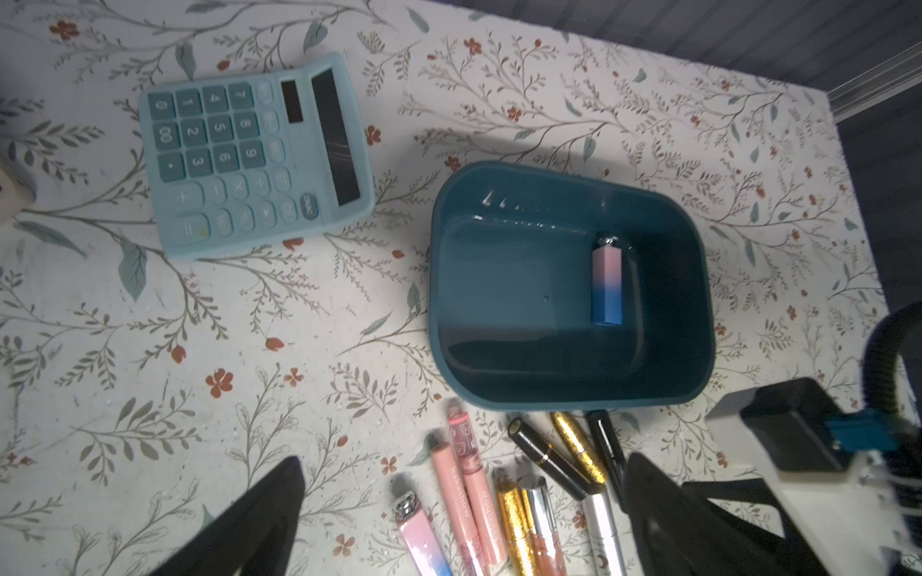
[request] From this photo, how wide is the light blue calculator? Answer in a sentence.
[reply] Width-wise, the light blue calculator comes in at 14.6 centimeters.
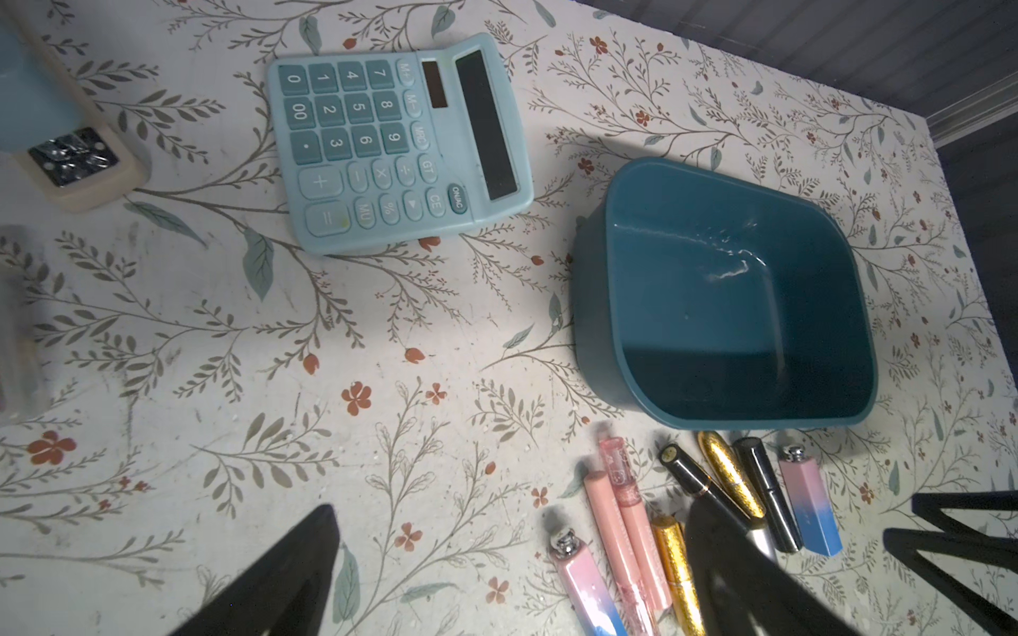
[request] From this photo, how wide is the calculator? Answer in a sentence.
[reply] Width-wise, the calculator comes in at 14.6 centimeters.
